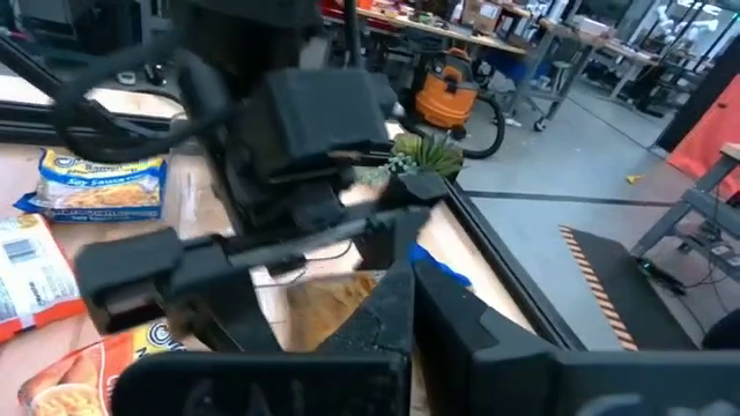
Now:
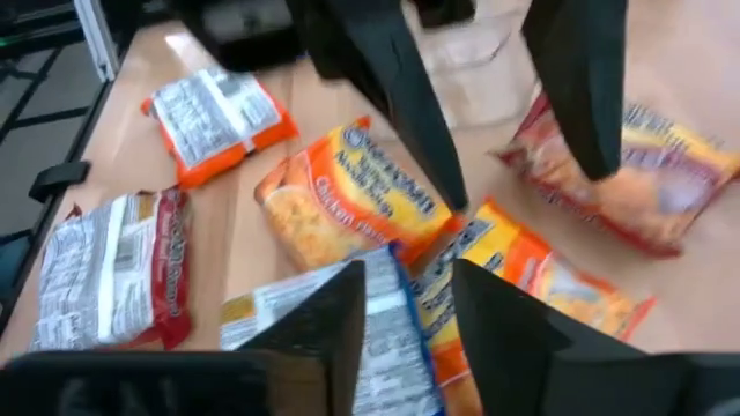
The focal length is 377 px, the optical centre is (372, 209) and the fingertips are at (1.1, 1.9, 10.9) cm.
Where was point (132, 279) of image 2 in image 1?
out of view
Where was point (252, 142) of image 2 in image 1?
[33, 319]
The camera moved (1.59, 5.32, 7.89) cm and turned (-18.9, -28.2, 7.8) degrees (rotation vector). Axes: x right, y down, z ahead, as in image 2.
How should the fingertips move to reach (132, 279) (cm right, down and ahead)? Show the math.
Match in image 1: out of view, so can't triangulate
Estimated depth ≈ 25.4 cm
Right of the camera ≈ -16.4 cm
Down from the camera ≈ 4.7 cm
From the fingertips = (right, down, depth) - fingertips = (-16.4, 4.7, 25.4) - (1.1, 1.9, 10.9) = (-17.5, 2.8, 14.5) cm
Between the fingers? no
